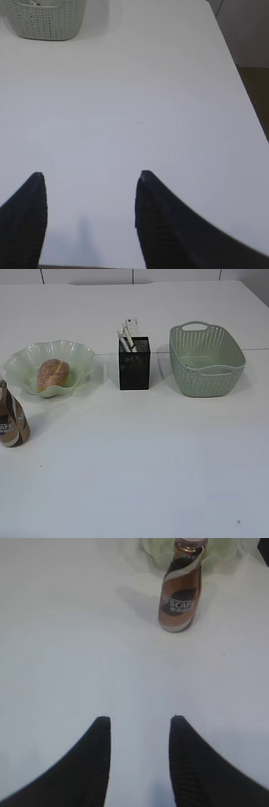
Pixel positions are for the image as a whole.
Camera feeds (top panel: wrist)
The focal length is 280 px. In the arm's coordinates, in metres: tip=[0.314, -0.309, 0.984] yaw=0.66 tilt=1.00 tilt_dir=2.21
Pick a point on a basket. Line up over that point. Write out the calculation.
Basket: at (44, 19)
Where the gripper would land: (80, 253)
Error right in the picture ≈ -0.066 m
Error up in the picture ≈ 0.374 m
Picture right, in the arm's axes = (cos(yaw), sin(yaw)) = (cos(0.66), sin(0.66)) = (0.790, 0.613)
Picture up, in the arm's axes = (-sin(yaw), cos(yaw)) = (-0.613, 0.790)
Move = error right × picture right + error up × picture up = -0.066 × (0.790, 0.613) + 0.374 × (-0.613, 0.790) = (-0.281, 0.255) m
Target = tip + move = (0.314, -0.309) + (-0.281, 0.255) = (0.033, -0.054) m
Length of the move = √((-0.281)² + 0.255²) = 0.379 m
Lined up before the move (within 0.02 m)? 0.379 ≥ 0.02, so no
